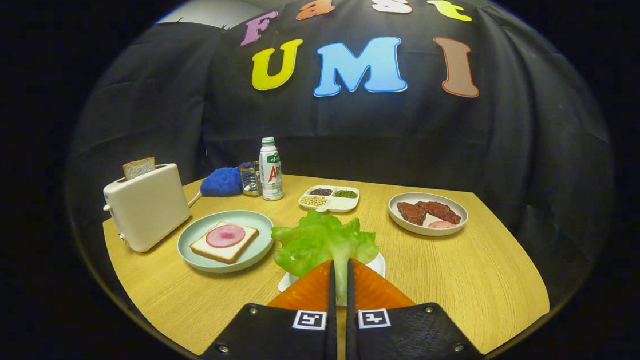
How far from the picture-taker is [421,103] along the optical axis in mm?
521

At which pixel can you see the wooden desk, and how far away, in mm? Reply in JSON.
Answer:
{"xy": [486, 272], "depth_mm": 175}

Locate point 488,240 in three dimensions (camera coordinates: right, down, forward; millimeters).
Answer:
(360, 148, 262)

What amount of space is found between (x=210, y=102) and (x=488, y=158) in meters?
1.446

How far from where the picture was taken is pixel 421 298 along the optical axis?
0.561ft

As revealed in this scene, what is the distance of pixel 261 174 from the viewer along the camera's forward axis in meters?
0.543

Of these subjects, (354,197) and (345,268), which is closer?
(345,268)

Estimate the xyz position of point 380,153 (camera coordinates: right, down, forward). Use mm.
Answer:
(213, -112, 639)

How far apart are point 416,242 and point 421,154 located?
0.398 meters

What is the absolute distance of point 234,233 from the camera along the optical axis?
33.1 centimetres

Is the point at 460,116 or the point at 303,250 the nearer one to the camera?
the point at 303,250

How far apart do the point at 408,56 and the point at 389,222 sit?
0.656 m

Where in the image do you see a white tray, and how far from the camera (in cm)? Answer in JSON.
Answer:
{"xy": [379, 264], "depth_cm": 25.6}

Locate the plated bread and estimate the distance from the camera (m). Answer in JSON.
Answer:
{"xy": [224, 242], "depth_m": 0.298}

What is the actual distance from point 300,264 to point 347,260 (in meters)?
0.044

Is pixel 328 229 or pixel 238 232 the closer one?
pixel 328 229

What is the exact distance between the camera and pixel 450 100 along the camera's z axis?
47.2cm

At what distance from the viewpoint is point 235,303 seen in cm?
17.7

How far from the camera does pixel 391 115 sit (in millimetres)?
579

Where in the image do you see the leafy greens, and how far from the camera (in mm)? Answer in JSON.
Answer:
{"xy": [324, 242], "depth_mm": 165}

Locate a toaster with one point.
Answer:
[146,206]

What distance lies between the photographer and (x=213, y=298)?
177 mm
